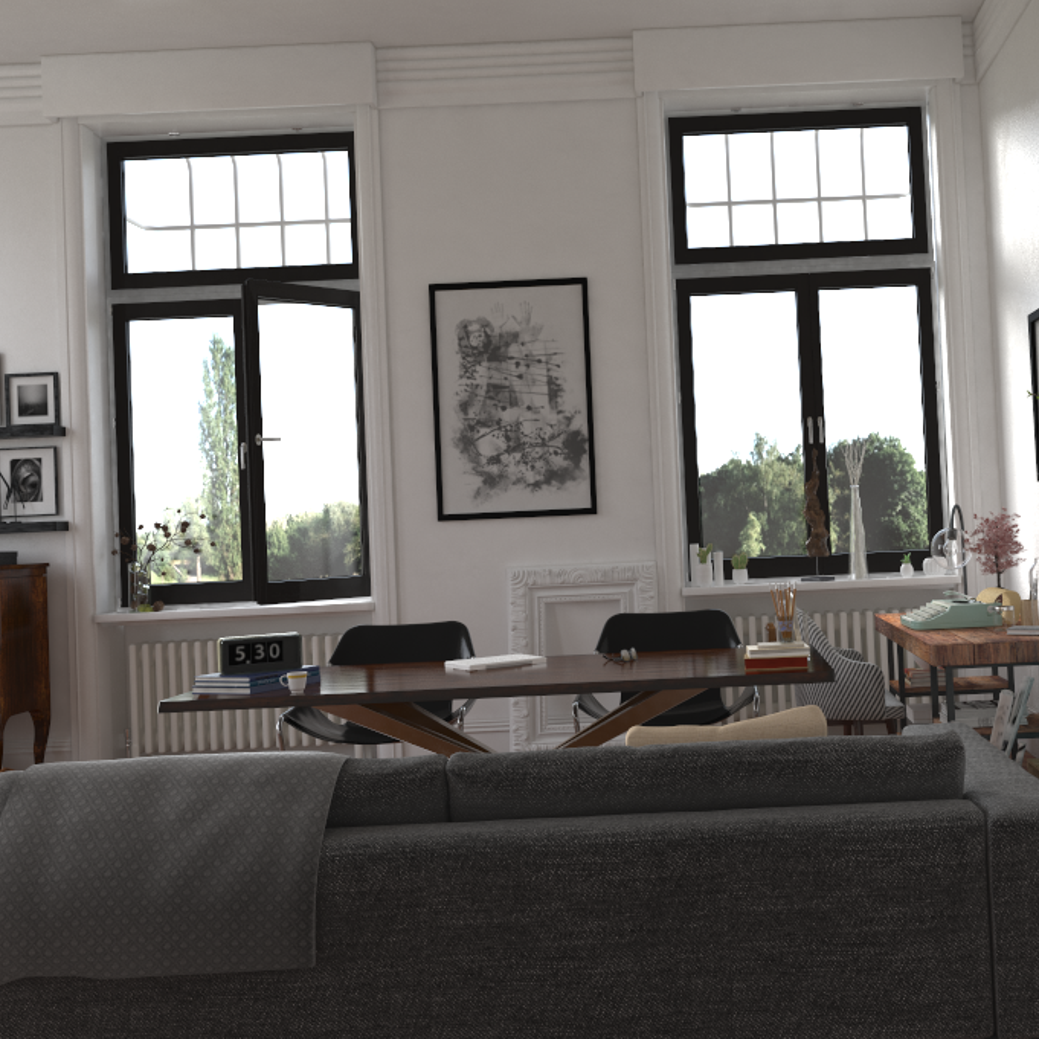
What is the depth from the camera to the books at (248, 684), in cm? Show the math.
Edge pixels: (192, 687), (320, 680)
Real span across the line of sight ≈ 44.8 cm
Span in pixels = sqrt((320 - 192)^2 + (687 - 680)^2) = 128 px
Focal length ≈ 1350 px
Depth = focal length * real span / span in pixels = 1350 * 44.8 / 128 = 472.5 cm
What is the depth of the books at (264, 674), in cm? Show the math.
Edge pixels: (195, 680), (318, 670)
Real span across the line of sight ≈ 43.4 cm
Span in pixels = sqrt((318 - 195)^2 + (680 - 670)^2) = 123 px
Depth = focal length * real span / span in pixels = 1350 * 43.4 / 123 = 476.3 cm
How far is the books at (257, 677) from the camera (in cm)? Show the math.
Edge pixels: (195, 683), (319, 672)
Real span across the line of sight ≈ 43.7 cm
Span in pixels = sqrt((319 - 195)^2 + (683 - 672)^2) = 124 px
Depth = focal length * real span / span in pixels = 1350 * 43.7 / 124 = 475.8 cm
